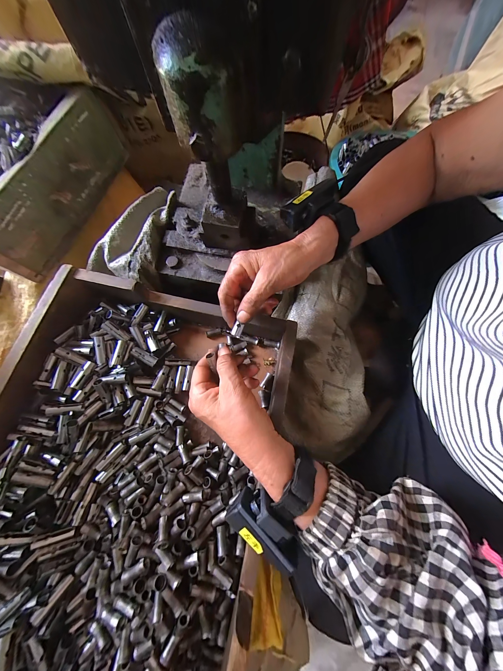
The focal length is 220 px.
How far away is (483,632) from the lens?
0.483ft

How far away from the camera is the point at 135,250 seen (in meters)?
0.346

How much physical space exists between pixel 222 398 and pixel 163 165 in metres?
0.590

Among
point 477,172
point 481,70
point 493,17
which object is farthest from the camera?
point 493,17

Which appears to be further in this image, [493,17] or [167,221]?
[493,17]

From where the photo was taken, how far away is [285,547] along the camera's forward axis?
19.3cm

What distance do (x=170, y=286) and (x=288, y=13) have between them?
0.320 m

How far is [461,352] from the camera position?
24.5 centimetres

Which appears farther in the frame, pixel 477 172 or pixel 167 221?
pixel 167 221

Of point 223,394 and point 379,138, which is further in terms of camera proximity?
point 379,138

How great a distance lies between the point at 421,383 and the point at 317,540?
0.241m

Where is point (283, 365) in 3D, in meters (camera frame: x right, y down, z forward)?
(0.042, 0.040, 0.292)

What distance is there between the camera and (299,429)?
325 millimetres

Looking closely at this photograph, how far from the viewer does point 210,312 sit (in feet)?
1.036

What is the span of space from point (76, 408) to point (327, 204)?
0.399m

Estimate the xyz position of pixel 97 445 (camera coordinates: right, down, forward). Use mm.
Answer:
(-199, 143, 285)

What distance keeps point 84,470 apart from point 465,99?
1247 mm

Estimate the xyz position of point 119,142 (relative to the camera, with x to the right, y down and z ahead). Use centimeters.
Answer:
(-26.6, -38.9, 44.2)

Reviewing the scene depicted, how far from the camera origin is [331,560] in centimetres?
18.6

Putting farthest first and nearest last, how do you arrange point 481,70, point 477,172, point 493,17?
1. point 493,17
2. point 481,70
3. point 477,172

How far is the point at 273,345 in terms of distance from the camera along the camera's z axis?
13.77 inches

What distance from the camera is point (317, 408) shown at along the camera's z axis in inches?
12.93

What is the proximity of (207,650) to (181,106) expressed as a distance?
511mm
